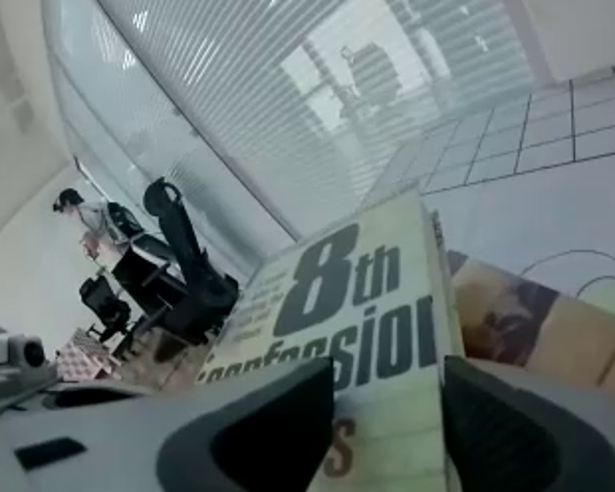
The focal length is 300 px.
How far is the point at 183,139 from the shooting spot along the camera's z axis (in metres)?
1.229

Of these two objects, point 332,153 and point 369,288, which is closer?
point 369,288

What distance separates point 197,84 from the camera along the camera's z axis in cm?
90.4

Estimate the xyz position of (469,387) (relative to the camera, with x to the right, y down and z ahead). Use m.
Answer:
(0.043, 0.041, 0.072)

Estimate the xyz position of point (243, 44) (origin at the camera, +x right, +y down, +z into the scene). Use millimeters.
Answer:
(-186, -498, 678)

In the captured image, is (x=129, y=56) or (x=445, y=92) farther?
(x=129, y=56)

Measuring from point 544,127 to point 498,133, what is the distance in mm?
73

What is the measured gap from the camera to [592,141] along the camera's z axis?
0.206 m

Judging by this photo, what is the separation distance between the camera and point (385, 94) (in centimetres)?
55.8

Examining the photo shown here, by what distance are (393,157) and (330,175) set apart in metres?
0.333

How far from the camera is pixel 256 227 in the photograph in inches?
57.99

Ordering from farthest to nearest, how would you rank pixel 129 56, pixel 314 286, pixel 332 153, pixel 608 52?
pixel 129 56
pixel 332 153
pixel 608 52
pixel 314 286

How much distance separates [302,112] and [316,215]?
0.420 meters

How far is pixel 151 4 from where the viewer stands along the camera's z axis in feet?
2.418

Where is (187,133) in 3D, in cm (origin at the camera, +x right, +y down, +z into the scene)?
(-49.5, -43.4, 116.6)

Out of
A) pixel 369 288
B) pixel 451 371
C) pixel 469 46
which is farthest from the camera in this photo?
pixel 469 46

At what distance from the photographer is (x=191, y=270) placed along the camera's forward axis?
1.653 m

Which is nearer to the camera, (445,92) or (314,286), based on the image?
(314,286)

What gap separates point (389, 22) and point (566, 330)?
0.554 m

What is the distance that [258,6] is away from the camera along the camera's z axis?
56.6cm

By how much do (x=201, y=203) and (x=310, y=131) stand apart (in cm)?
109.7

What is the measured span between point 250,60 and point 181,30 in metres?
0.280

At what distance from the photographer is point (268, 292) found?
6.70 inches
